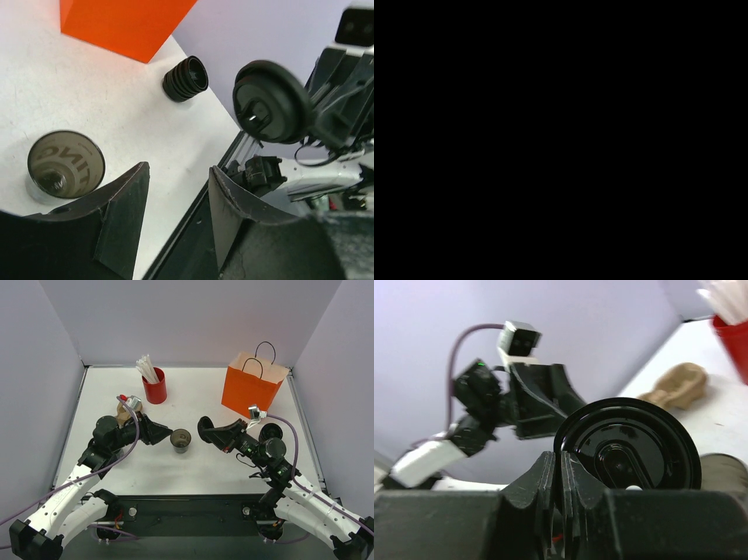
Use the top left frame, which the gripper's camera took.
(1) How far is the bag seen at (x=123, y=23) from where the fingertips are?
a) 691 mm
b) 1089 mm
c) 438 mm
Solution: c
